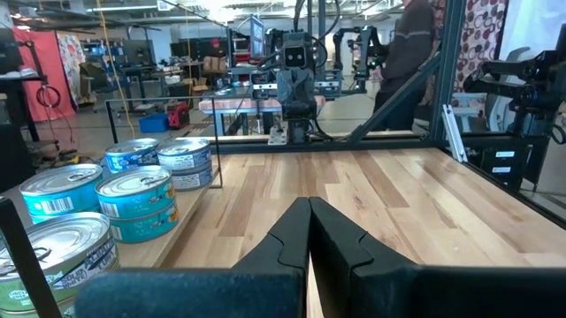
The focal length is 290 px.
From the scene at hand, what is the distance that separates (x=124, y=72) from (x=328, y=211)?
15.896ft

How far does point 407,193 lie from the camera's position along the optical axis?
51.9 cm

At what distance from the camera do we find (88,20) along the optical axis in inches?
156.11

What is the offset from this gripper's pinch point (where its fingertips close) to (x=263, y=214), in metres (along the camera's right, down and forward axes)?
(-0.045, 0.067, 0.360)

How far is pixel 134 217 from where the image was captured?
322 mm

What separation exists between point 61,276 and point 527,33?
3054 mm

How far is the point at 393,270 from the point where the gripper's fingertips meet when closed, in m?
0.066

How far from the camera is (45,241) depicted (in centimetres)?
23.4

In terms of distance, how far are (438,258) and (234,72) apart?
2585 mm

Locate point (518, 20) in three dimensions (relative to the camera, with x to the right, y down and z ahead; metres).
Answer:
(1.879, -1.135, 2.281)

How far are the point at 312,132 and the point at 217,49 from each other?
361.9 centimetres

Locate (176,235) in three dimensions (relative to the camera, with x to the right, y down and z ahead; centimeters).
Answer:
(-13.7, 9.3, 35.9)

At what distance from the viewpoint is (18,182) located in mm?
2919

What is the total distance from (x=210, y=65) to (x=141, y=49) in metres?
1.048

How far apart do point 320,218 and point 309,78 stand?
0.516m

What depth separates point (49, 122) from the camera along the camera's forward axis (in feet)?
13.293

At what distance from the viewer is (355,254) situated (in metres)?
0.063

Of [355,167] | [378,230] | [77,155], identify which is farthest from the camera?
[77,155]

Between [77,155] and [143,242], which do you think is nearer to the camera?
[143,242]

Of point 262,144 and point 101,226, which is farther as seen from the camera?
point 262,144

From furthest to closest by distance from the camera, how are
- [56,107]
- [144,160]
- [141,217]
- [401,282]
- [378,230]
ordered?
1. [56,107]
2. [144,160]
3. [378,230]
4. [141,217]
5. [401,282]

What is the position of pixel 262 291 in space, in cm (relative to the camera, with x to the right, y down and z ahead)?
(-0.3, 1.6, 3.5)

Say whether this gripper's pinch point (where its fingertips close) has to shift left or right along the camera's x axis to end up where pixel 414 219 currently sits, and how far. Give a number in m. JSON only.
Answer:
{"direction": "right", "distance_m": 0.187}

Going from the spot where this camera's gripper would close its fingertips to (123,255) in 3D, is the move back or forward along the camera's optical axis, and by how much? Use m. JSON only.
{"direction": "forward", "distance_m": 0.203}

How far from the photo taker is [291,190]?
21.71 inches

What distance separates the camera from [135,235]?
33.0cm

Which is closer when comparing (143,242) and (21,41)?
(143,242)
